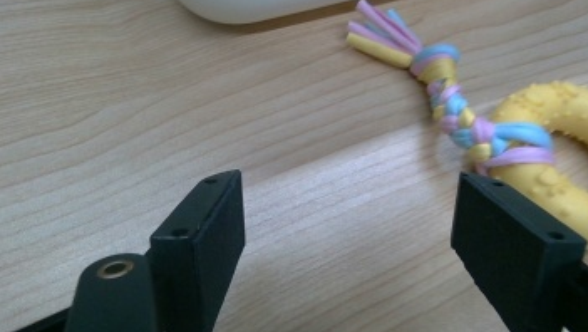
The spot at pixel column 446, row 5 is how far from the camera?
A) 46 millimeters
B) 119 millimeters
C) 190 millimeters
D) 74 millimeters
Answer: C) 190 millimeters
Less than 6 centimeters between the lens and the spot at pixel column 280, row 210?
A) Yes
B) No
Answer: B) No
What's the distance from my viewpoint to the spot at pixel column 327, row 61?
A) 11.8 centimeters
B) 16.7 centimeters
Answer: B) 16.7 centimeters
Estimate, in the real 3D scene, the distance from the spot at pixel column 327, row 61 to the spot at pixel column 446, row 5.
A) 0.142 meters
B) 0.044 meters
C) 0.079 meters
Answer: C) 0.079 meters
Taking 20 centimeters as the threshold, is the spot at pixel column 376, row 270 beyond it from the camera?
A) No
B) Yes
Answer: A) No
